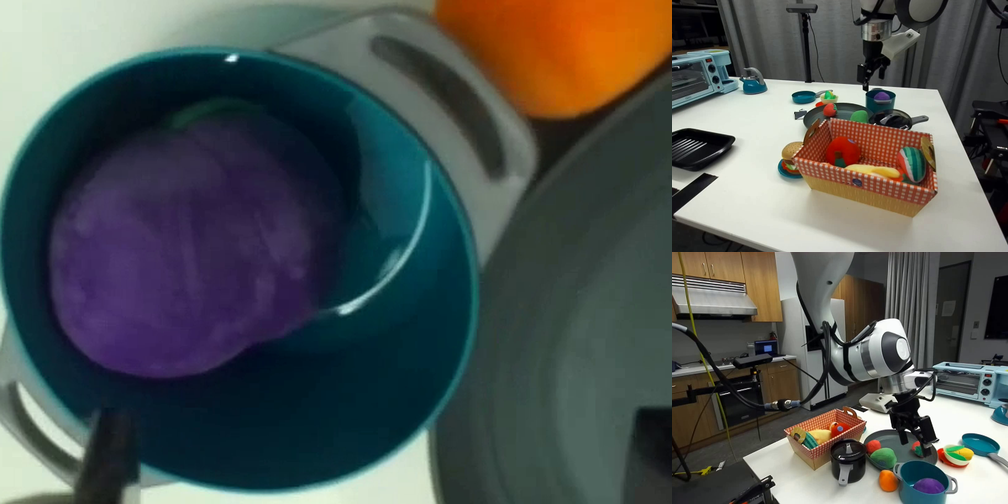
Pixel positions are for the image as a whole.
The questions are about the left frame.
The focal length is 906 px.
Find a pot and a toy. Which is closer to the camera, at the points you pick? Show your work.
Pot: pixel (286, 435), depth ≈ 24.9 cm
Toy: pixel (194, 245), depth ≈ 21.8 cm
Comparison: 21.8 < 24.9
Answer: toy
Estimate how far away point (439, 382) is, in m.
0.214
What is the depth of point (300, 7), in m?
0.254
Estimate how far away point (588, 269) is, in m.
0.259
